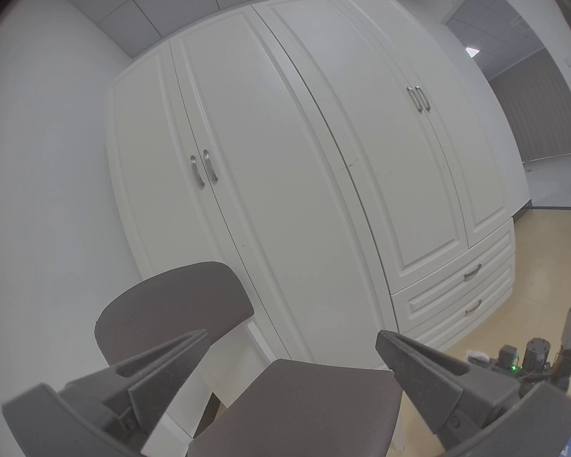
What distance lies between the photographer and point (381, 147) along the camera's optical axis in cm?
51.3

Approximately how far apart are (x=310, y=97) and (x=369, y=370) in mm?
763

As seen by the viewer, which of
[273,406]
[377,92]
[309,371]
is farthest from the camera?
[377,92]

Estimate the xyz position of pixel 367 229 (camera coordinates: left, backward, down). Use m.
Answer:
(-0.248, -0.524, 0.000)

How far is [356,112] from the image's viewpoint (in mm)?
511

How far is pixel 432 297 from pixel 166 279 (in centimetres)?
84.6

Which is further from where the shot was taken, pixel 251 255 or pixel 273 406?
pixel 251 255

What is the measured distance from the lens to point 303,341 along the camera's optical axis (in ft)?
1.78

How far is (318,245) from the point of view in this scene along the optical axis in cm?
53.0

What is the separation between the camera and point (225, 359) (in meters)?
0.55

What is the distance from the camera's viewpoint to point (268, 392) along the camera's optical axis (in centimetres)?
34.1

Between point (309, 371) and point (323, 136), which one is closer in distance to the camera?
point (309, 371)

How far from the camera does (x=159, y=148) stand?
0.54m

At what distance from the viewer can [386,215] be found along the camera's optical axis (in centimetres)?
52.1

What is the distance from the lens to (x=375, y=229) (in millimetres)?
523

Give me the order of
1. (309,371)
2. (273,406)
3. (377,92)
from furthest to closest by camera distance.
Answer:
(377,92) → (309,371) → (273,406)

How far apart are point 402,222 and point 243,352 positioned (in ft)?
2.29

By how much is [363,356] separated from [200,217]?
0.75 meters

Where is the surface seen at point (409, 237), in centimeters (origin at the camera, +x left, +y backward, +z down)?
(-40.6, -52.1, 2.4)

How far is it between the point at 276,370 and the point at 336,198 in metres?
0.52

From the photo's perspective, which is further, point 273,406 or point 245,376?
point 245,376

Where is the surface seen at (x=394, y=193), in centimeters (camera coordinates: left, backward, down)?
(-34.3, -51.8, -11.5)

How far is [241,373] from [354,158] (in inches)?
33.30
